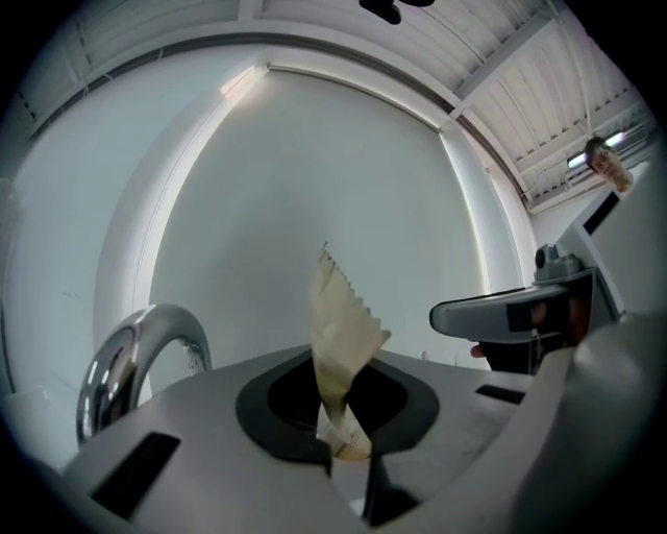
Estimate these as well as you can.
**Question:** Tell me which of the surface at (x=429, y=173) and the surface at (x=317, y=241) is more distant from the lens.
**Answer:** surface at (x=429, y=173)

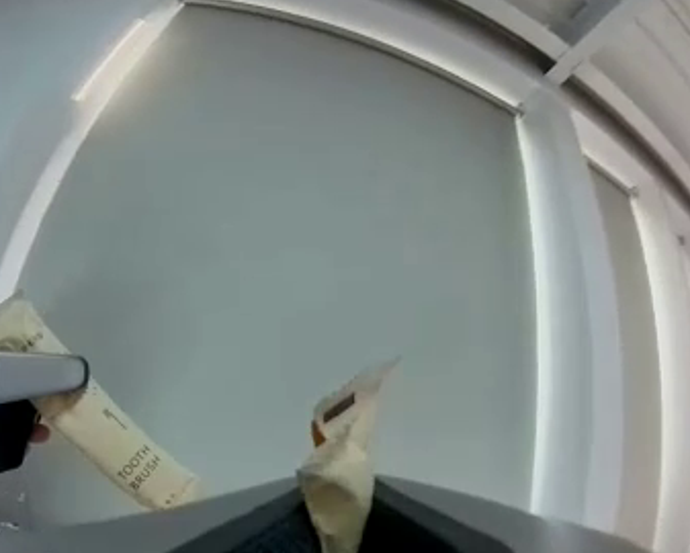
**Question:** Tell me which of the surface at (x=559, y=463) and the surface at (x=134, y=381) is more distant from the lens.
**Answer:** surface at (x=559, y=463)

